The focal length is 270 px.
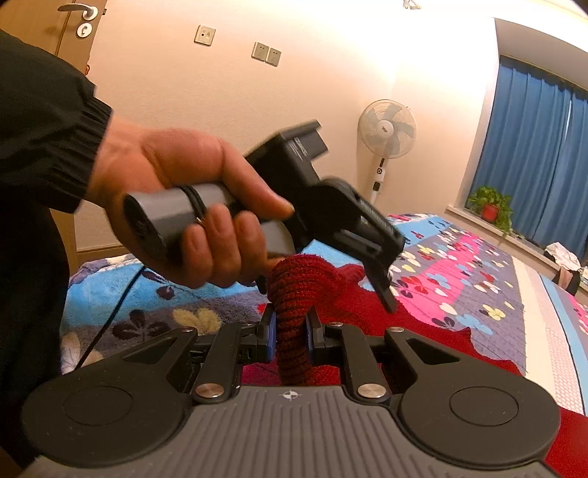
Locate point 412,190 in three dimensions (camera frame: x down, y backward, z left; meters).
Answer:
(-0.459, -2.089, -0.985)

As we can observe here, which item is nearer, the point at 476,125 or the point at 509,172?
the point at 476,125

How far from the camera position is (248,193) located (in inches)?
7.54

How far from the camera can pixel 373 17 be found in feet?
4.945

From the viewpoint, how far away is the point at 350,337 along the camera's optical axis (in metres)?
0.087

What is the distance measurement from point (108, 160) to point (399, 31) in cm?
267.8

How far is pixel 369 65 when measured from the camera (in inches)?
68.24

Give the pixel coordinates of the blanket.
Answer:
[459, 278]

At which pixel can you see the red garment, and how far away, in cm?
(294,293), 12.7 cm

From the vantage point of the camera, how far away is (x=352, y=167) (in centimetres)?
215.5

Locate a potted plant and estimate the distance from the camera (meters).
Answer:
[490,206], 1.823 meters

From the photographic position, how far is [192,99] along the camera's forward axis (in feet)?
3.618

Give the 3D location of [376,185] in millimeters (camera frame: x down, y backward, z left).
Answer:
(-489, -2120, -682)

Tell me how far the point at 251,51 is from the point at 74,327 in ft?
4.697

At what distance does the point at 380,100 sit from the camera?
1806 mm

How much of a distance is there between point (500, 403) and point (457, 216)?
2.284 metres

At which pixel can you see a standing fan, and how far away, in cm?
(386,135), 184.2 cm

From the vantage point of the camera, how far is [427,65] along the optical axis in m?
1.811

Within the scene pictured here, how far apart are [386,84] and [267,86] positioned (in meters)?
1.247

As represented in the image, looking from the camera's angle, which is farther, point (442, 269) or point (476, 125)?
point (476, 125)

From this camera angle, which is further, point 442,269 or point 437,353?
point 442,269
